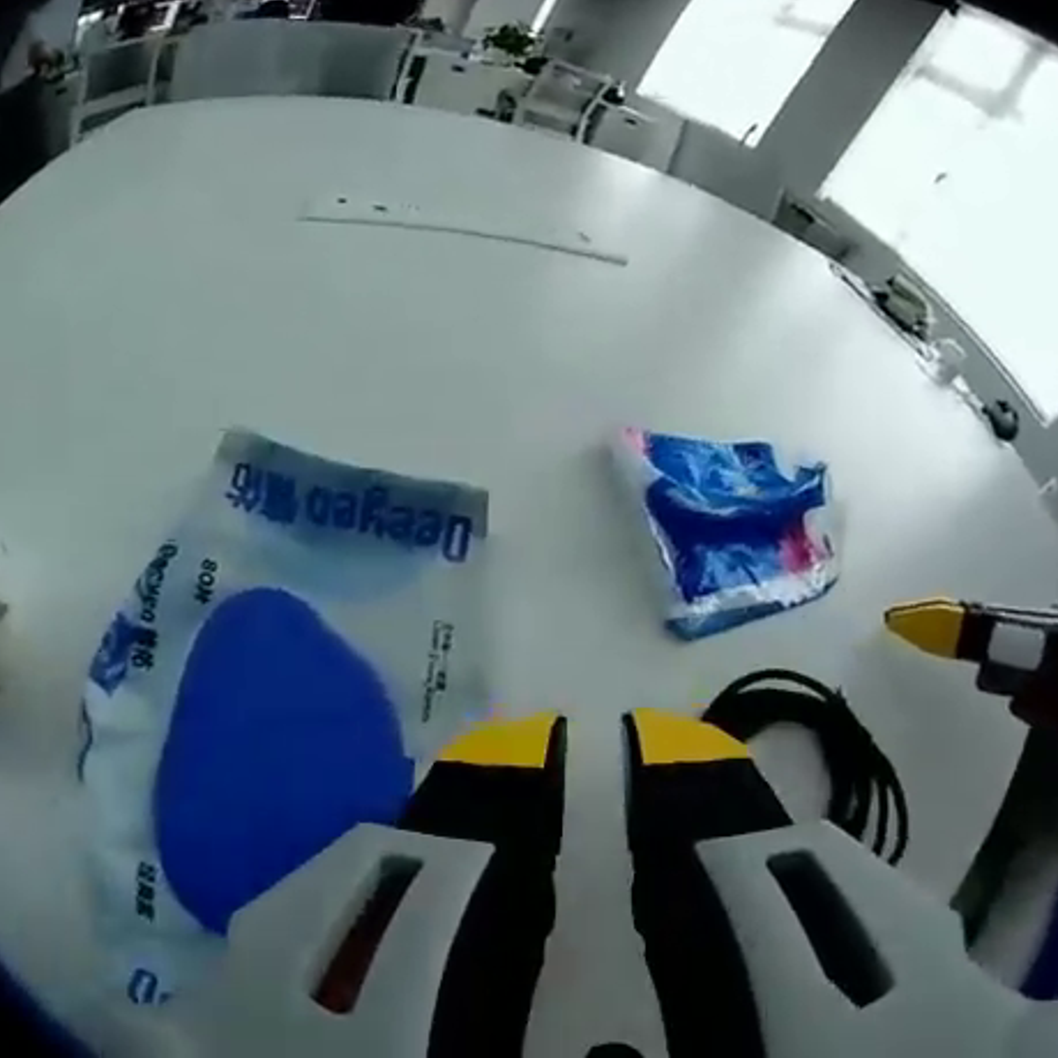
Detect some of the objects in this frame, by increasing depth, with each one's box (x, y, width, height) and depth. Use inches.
- coiled black cable: [701, 668, 207, 196]; 6.5 in
- blue and white plastic bag: [613, 429, 228, 209]; 8.9 in
- white plastic strip: [302, 194, 327, 71]; 14.1 in
- white chair: [668, 120, 116, 101]; 47.0 in
- white chair: [514, 60, 97, 78]; 89.9 in

